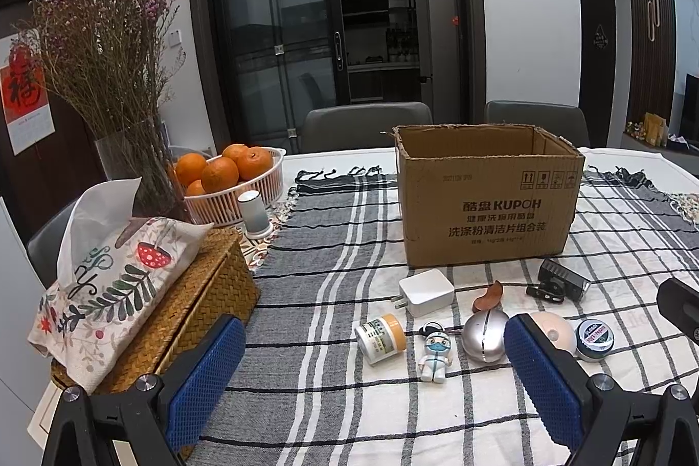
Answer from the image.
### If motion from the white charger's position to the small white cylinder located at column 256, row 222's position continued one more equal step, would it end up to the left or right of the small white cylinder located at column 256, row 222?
left

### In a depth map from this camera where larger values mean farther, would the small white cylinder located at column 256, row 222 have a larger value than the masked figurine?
yes

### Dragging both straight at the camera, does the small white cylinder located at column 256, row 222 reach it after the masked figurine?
yes

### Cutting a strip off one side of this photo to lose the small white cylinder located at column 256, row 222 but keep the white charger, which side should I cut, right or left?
left

